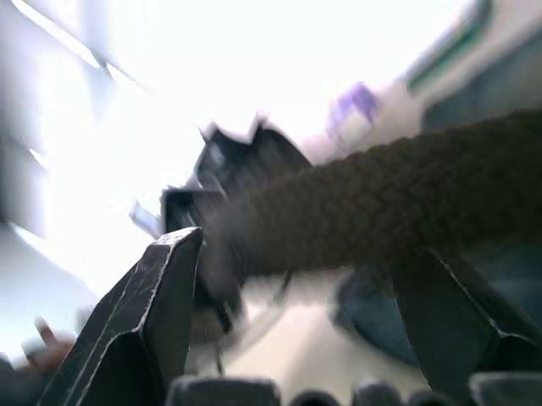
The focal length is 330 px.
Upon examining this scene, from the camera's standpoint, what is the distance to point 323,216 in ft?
0.27

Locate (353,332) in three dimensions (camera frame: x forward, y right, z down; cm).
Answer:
(28.8, 7.0, 11.5)

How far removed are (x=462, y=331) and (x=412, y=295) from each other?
0.051 ft

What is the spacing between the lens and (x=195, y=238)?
9.0 centimetres

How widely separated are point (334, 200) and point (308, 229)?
1.1 cm

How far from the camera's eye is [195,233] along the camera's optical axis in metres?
0.09

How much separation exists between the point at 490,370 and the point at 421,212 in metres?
0.03

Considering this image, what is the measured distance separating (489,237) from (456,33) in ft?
1.87

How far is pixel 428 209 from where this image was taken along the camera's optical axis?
0.07 m

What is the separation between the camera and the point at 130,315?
0.06 metres

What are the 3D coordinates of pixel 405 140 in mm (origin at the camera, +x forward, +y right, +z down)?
(76, 30, -14)

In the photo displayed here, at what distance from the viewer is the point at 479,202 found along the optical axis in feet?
0.22

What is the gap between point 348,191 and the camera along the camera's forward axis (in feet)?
0.26

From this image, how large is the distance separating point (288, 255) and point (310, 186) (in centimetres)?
2.1

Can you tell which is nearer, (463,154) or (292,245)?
(463,154)

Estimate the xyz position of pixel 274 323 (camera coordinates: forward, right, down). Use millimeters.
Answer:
(440, 2, 164)

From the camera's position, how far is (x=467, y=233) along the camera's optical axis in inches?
2.76

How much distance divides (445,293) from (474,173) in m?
0.03

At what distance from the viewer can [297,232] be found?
0.290 ft

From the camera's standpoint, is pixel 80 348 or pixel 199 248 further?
pixel 199 248
